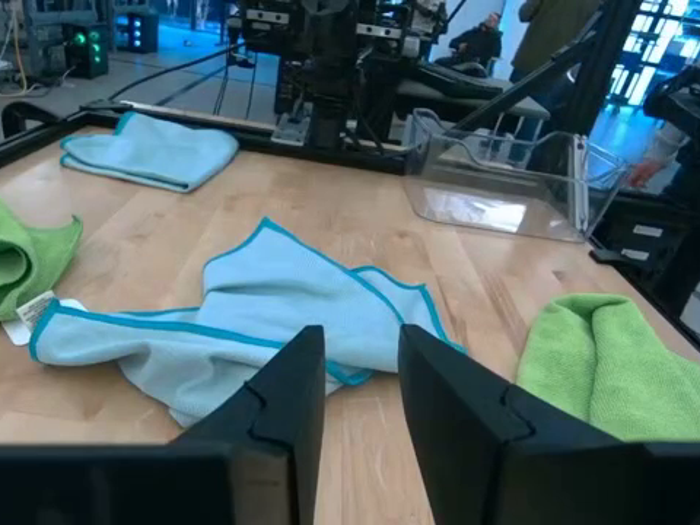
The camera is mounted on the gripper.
Suppose the image is cut down the middle and the two halves trade places. Would the white tag at pixel (19, 327) then sit in the right-hand half?
Yes.

Panning which way, right or left, would be a mistake if you want the white tag at pixel (19, 327) centred in the shot?
Right.

In a horizontally flipped, selfie-style version of this photo, is the green towel at pixel (600, 369) on the left or right?
Left.

